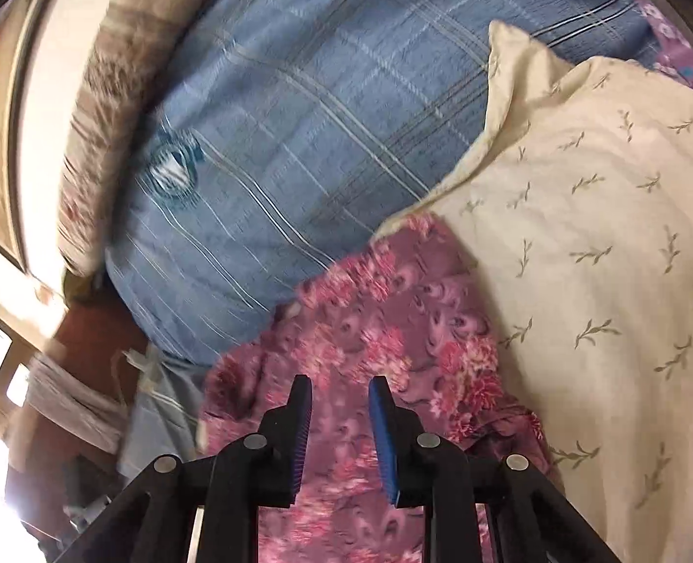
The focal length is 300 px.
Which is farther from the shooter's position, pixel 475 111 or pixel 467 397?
pixel 475 111

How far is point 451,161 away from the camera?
0.28 meters

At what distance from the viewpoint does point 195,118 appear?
33.5cm

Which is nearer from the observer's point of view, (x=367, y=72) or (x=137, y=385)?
(x=367, y=72)

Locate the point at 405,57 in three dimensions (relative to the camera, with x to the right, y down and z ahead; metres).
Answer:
(0.060, -0.223, 0.235)

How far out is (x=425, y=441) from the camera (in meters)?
0.07

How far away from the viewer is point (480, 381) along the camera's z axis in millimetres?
129

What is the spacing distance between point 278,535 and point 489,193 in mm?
335

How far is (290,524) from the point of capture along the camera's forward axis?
0.18m

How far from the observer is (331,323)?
292mm

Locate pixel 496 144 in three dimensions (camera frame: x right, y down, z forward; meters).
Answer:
(0.136, -0.127, 0.230)

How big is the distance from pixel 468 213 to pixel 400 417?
19.3 centimetres

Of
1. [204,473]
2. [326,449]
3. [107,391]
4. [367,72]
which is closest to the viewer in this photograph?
[204,473]

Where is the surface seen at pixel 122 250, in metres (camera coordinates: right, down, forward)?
(-0.505, -0.082, 0.547)

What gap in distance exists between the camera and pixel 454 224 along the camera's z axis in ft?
0.79

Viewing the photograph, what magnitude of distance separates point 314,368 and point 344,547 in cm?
17.0

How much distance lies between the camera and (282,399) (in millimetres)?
309

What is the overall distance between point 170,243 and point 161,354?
36.5cm

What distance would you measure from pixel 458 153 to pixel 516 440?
0.850 ft

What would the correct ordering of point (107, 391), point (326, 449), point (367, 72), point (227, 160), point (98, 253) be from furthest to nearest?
point (107, 391) > point (98, 253) > point (227, 160) > point (367, 72) > point (326, 449)

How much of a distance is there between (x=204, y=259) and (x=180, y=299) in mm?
141

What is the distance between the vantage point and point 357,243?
36.5cm

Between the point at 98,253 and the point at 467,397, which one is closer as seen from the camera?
the point at 467,397
